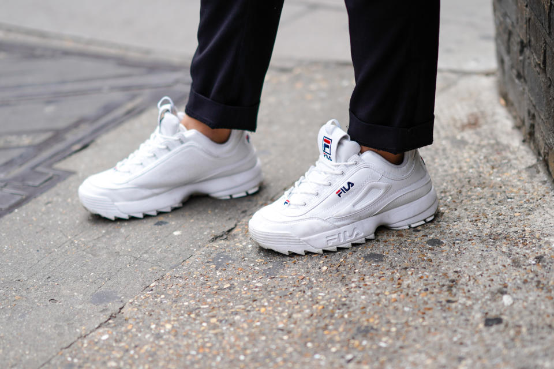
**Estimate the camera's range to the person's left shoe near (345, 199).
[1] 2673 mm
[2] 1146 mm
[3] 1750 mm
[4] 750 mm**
2

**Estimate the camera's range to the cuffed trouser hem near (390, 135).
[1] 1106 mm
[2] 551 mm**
1

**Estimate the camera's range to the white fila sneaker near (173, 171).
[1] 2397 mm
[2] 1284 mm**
2

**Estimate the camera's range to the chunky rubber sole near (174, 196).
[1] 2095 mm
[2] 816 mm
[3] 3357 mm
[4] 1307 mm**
4

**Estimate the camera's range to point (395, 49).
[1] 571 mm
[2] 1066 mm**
2

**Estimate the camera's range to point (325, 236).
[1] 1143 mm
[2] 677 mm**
1

